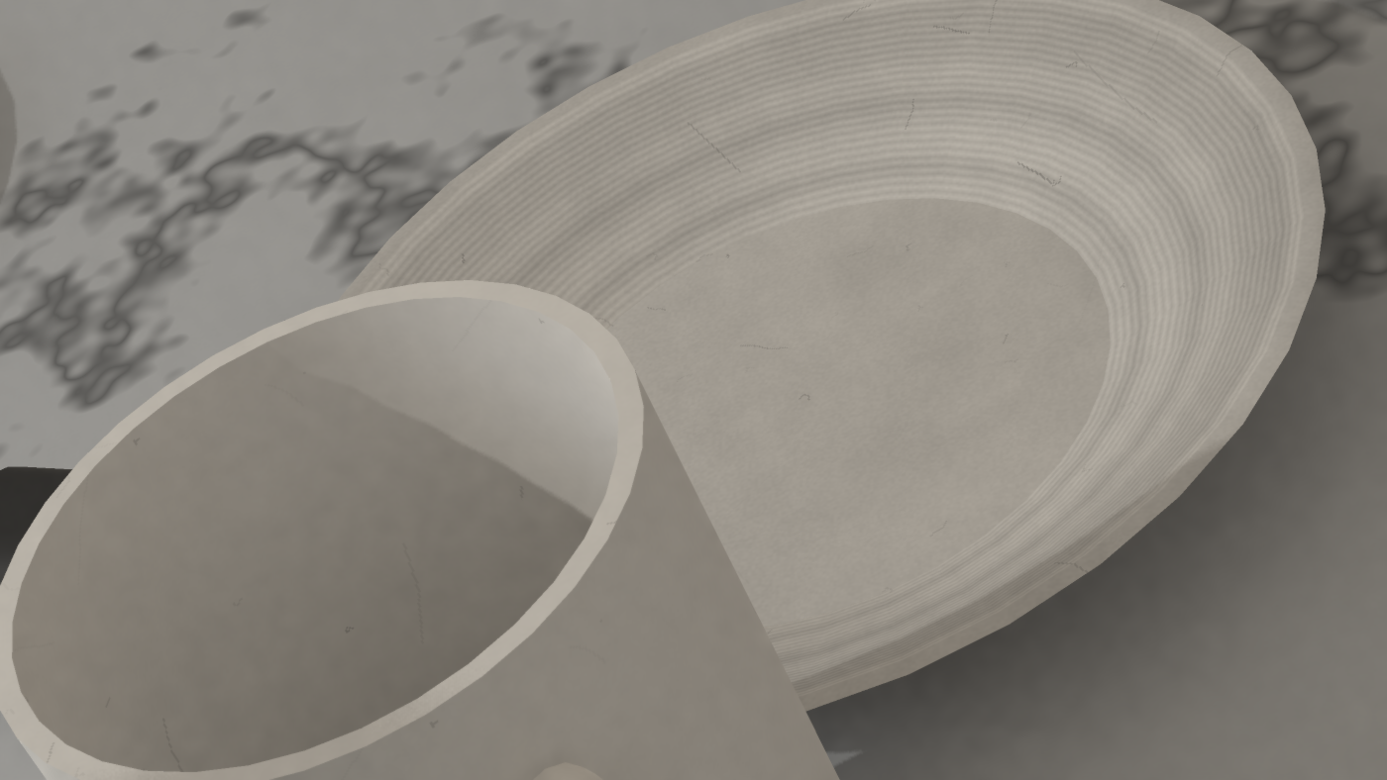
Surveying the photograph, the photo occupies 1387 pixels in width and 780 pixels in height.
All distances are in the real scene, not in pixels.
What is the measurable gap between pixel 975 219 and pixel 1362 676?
5.03 inches

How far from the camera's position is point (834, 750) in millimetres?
494

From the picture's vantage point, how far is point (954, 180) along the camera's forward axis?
0.575 m

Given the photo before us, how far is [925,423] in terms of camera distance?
1.751 ft

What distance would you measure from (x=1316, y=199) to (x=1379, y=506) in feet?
0.162

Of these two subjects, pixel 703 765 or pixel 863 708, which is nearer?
pixel 703 765

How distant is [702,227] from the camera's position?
1.934 ft

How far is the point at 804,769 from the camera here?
1.357 ft

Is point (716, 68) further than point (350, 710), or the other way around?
point (716, 68)

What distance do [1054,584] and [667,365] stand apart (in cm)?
11.5

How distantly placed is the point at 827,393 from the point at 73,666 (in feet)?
0.551

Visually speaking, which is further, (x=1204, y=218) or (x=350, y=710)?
(x=1204, y=218)

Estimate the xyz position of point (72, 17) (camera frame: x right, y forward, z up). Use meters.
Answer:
(-0.133, 0.743, 0.080)

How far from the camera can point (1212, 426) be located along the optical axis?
484mm

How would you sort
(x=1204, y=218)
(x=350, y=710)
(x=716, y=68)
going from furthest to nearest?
(x=716, y=68) > (x=1204, y=218) > (x=350, y=710)

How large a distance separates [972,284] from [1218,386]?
0.229ft

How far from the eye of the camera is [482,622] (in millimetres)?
455

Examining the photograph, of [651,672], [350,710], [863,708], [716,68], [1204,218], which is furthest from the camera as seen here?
[716,68]

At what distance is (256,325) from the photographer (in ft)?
2.063

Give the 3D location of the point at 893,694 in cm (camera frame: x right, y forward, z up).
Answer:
(2.9, 49.8, -4.4)

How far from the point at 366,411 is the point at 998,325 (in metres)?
0.144

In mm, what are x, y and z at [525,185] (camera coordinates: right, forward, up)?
(-29, 597, 35)

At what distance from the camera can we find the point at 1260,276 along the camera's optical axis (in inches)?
20.02
